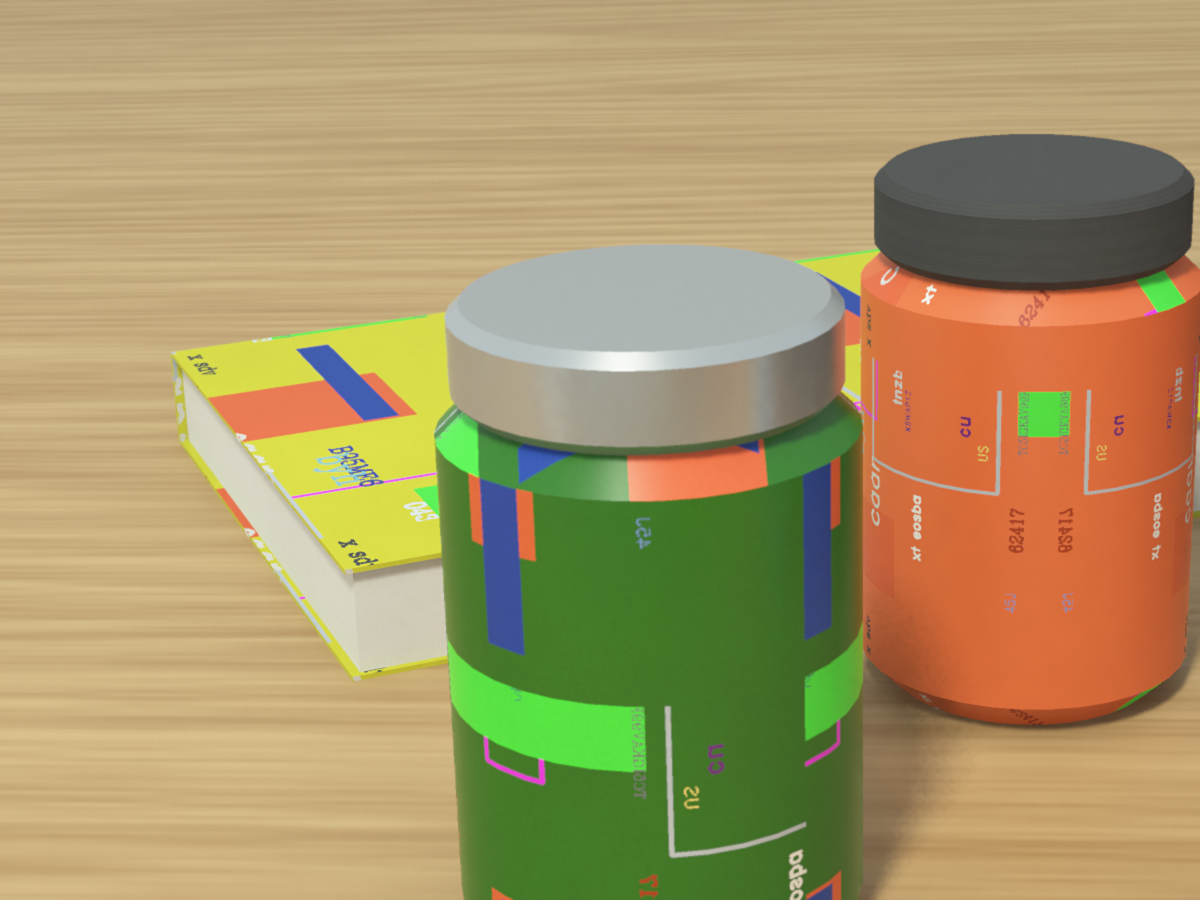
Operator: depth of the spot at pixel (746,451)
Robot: roughly 356 millimetres
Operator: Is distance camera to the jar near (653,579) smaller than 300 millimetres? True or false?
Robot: false
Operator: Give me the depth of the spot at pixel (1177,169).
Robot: roughly 449 millimetres
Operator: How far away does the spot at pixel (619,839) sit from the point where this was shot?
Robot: roughly 369 millimetres
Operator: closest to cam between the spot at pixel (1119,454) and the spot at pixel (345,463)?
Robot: the spot at pixel (1119,454)
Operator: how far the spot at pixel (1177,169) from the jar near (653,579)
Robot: roughly 150 millimetres
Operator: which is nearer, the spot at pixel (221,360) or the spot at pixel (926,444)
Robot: the spot at pixel (926,444)
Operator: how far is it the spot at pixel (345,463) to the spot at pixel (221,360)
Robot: roughly 83 millimetres
